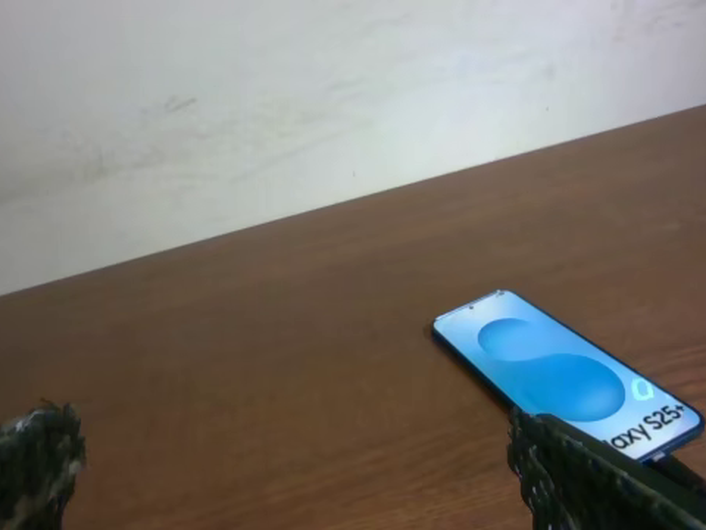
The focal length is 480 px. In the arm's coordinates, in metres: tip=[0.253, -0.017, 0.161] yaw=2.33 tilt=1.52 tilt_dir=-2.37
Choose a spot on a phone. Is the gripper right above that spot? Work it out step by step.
Phone: pixel (550, 373)
Spot straight below the gripper: below the picture
Offset right in the picture ≈ 0.122 m
Offset up in the picture ≈ 0.165 m
Picture right, in the arm's axes = (cos(yaw), sin(yaw)) = (cos(2.33), sin(2.33)) = (-0.688, 0.725)
Picture up, in the arm's axes = (-sin(yaw), cos(yaw)) = (-0.725, -0.688)
Move = offset right · picture right + offset up · picture up = 0.122 · (-0.688, 0.725) + 0.165 · (-0.725, -0.688) = (-0.204, -0.025) m
New position = tip + move = (0.253, -0.017) + (-0.204, -0.025) = (0.049, -0.042) m
Distance to move = √((-0.204)² + (-0.025)²) = 0.206 m
Lined up (within 0.02 m)? 0.206 ≥ 0.02, so no
